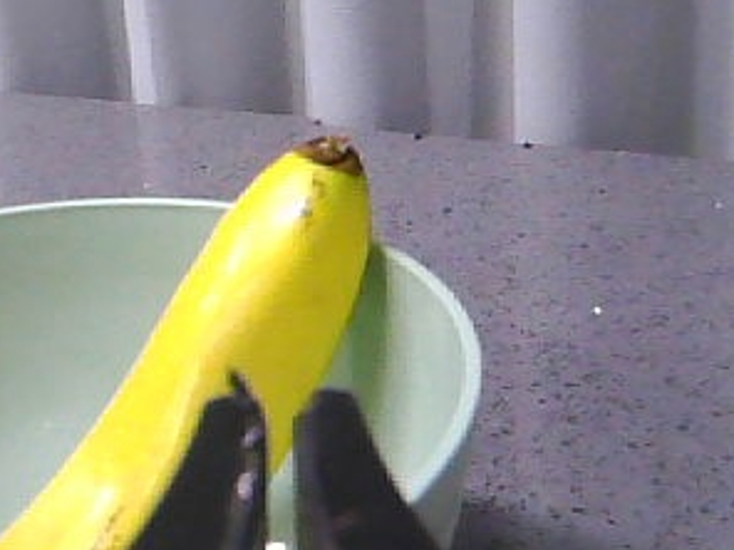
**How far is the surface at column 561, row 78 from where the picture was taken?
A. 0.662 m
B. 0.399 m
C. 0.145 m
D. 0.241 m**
A

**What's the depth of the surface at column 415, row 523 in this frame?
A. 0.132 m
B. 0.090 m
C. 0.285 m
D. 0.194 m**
B

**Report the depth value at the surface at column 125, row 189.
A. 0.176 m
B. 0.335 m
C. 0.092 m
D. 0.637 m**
D

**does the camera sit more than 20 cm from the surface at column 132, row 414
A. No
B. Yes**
B

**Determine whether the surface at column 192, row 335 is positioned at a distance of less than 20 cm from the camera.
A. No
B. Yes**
A

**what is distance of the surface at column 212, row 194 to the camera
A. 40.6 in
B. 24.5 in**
B

